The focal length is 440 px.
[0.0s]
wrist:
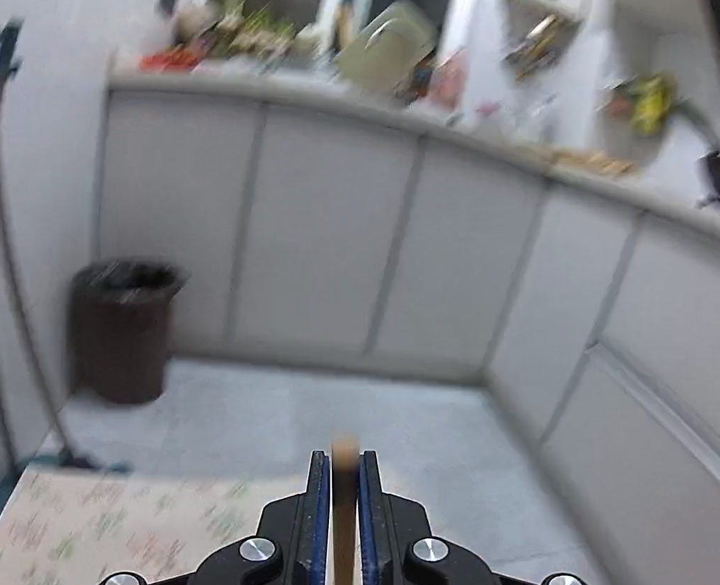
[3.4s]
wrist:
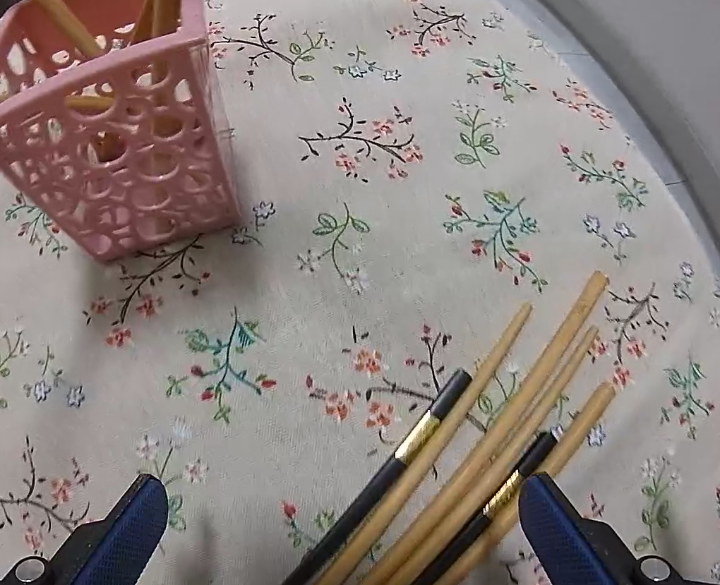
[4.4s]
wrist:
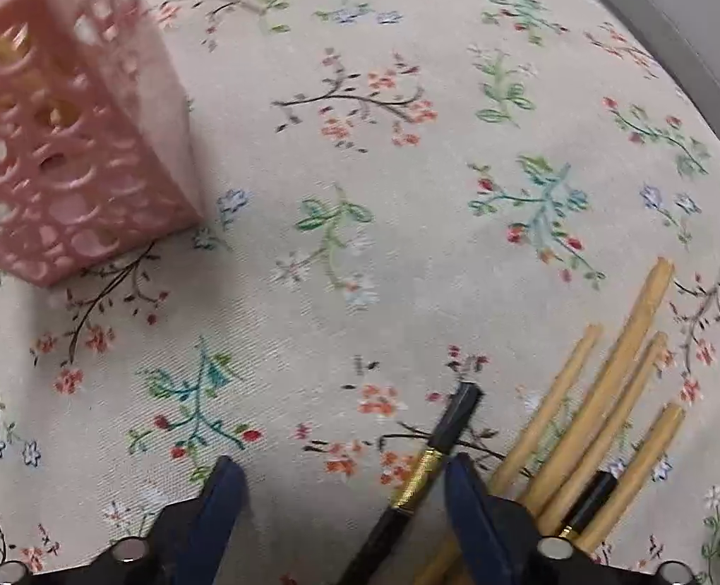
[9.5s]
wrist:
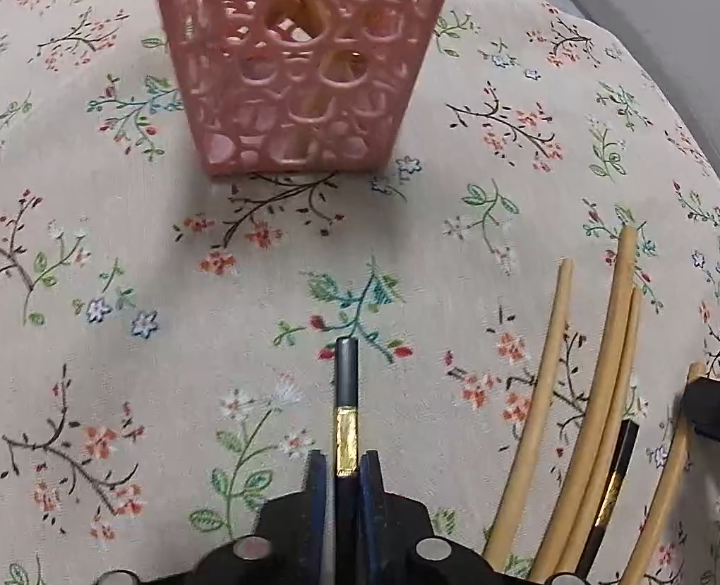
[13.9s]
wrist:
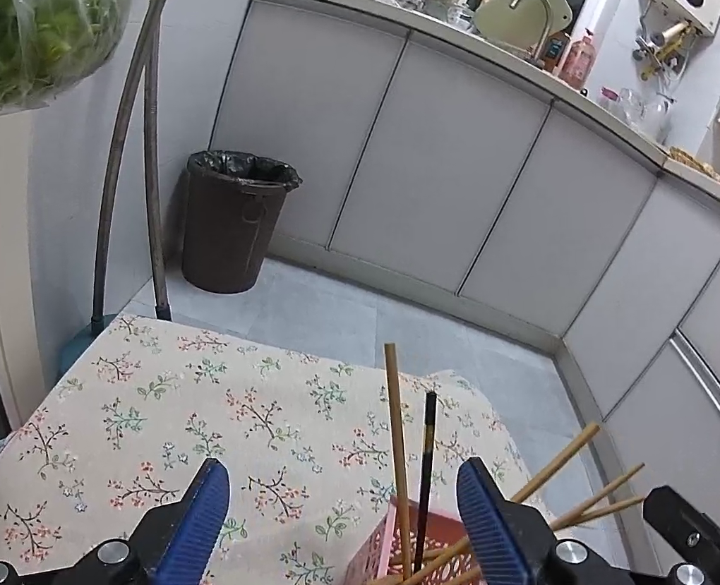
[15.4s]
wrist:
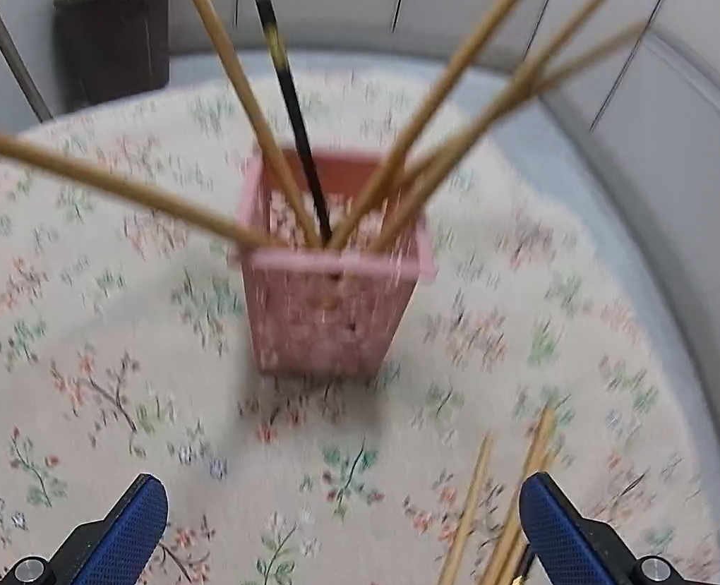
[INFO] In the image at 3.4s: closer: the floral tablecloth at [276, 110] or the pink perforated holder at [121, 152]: The pink perforated holder
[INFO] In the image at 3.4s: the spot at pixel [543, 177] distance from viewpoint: 20.0 cm
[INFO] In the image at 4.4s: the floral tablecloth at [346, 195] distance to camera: 13.6 cm
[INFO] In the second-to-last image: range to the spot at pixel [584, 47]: 135.5 cm
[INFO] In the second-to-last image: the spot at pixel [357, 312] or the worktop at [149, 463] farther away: The spot at pixel [357, 312]
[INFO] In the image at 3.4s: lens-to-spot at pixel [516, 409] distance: 15.6 cm
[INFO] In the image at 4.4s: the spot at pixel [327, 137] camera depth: 14.1 cm
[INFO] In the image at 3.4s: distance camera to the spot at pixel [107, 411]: 14.6 cm
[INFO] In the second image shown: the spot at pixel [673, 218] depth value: 19.9 cm
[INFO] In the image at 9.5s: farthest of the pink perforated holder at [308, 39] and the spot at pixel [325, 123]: The spot at pixel [325, 123]
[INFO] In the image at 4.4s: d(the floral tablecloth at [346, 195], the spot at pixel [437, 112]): 4.8 cm
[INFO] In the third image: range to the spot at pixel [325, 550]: 10.8 cm
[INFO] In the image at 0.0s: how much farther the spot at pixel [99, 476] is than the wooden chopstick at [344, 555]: 30.1 cm
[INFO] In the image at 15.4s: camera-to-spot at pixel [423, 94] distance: 42.1 cm
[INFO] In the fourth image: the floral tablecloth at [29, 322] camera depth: 12.0 cm
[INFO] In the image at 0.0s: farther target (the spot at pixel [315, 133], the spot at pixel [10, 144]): The spot at pixel [315, 133]
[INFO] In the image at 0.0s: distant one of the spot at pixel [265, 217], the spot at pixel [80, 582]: The spot at pixel [265, 217]
